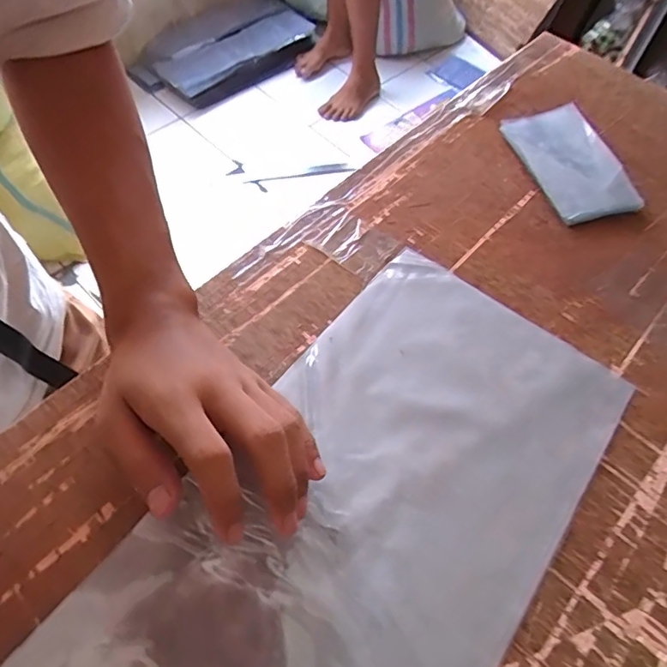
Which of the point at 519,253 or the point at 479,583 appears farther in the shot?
the point at 519,253

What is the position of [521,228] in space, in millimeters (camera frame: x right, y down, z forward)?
(155, -86, 446)

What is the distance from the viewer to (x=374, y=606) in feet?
0.930

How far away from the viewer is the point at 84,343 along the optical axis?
58.5 cm

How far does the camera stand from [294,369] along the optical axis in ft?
1.185

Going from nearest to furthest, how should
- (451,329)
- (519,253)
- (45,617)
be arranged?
(45,617) → (451,329) → (519,253)

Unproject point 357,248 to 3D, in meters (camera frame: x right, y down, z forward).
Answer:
(0.018, -0.066, 0.420)

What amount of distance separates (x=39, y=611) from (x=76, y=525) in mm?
44

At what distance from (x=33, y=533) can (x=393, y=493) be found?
201mm

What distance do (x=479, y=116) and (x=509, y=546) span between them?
1.271ft

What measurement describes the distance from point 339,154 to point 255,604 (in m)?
2.018

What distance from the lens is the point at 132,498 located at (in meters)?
0.308

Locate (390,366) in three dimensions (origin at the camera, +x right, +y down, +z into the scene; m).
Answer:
(0.038, 0.022, 0.363)

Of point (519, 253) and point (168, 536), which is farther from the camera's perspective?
point (519, 253)

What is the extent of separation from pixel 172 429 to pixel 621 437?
282 millimetres

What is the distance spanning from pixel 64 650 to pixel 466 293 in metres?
0.329

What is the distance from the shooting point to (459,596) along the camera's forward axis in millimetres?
290

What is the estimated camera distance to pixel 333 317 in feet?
1.263

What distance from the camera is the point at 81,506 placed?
0.305 m

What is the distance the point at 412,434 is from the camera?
0.336 meters

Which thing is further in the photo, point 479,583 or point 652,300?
point 652,300

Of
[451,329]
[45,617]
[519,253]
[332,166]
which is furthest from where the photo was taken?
[332,166]

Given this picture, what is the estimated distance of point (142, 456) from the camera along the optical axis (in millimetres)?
271
